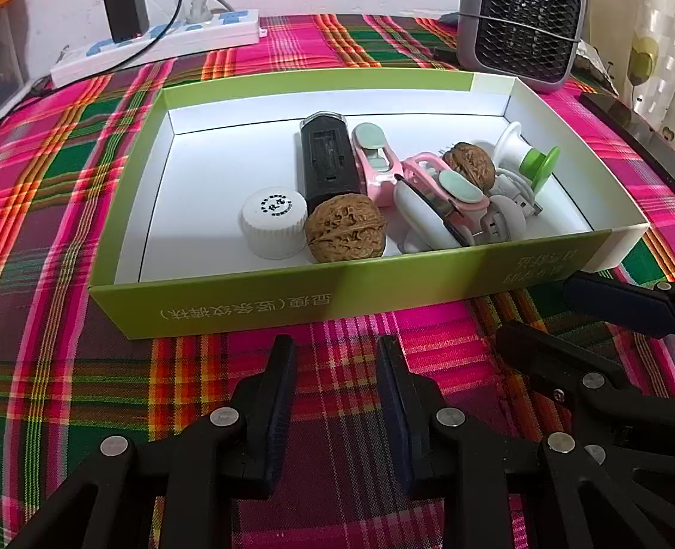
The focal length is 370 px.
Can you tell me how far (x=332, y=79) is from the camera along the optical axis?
198 mm

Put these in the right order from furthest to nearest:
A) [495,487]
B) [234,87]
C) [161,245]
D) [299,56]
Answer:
1. [299,56]
2. [234,87]
3. [161,245]
4. [495,487]

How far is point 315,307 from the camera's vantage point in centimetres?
12.6

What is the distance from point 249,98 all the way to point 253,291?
142 mm

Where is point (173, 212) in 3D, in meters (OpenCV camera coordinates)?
(-0.081, -0.030, 0.166)

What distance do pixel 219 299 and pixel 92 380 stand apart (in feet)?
0.217

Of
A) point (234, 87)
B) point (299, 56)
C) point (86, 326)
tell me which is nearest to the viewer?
point (86, 326)

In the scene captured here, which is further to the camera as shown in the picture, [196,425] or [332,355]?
[332,355]

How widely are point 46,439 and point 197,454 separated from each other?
0.093m

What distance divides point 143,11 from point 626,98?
605mm

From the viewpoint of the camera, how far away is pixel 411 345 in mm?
132

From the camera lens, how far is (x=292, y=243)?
0.478 ft

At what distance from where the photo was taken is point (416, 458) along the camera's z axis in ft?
0.232

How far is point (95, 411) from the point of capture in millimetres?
108

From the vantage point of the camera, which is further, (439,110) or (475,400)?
(439,110)

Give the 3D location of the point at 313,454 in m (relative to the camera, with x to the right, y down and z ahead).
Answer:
(-0.007, 0.058, 0.108)

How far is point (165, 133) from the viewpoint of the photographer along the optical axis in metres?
0.186

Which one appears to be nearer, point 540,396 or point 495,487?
point 495,487

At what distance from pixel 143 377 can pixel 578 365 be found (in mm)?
148

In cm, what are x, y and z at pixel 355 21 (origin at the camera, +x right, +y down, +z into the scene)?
(2.3, -31.6, 38.4)

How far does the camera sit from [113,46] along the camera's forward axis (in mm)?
290

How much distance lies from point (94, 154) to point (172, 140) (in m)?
0.062

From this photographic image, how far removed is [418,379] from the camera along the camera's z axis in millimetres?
95
